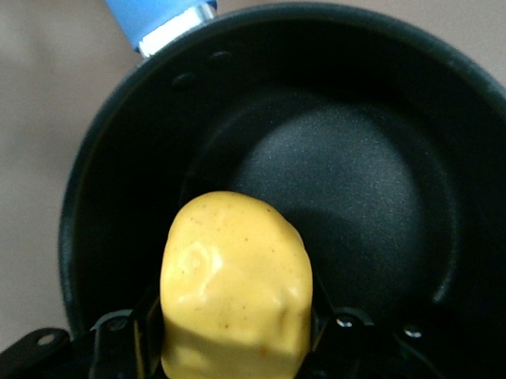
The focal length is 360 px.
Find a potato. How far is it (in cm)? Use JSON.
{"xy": [237, 274], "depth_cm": 12.3}
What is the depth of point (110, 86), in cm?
23.6
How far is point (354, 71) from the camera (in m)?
0.151
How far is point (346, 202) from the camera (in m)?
0.192
